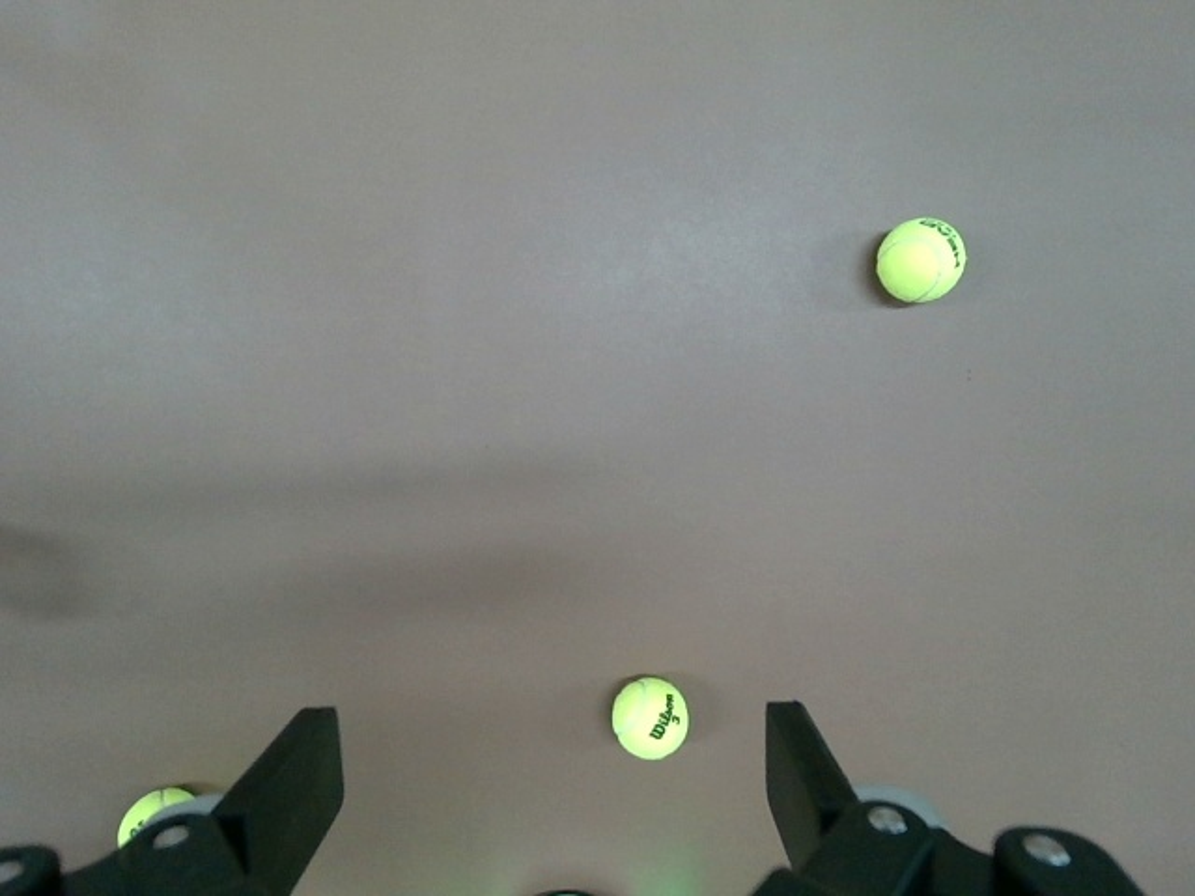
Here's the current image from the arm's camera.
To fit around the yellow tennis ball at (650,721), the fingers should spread 6.5 centimeters.
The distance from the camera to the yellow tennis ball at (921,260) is 56.3 centimeters.
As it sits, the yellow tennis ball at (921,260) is 6.2 centimeters tall.
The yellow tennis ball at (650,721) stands 6.4 centimeters high.
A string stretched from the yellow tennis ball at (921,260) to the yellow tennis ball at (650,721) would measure 43.8 centimeters.
